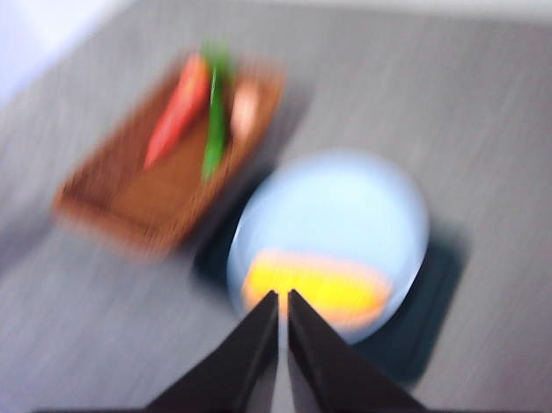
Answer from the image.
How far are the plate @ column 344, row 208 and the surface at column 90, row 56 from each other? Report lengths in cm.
66.3
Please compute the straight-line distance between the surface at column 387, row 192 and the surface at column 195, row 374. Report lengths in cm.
39.5
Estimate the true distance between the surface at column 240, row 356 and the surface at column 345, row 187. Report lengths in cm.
40.6
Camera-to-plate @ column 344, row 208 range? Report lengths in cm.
46.7
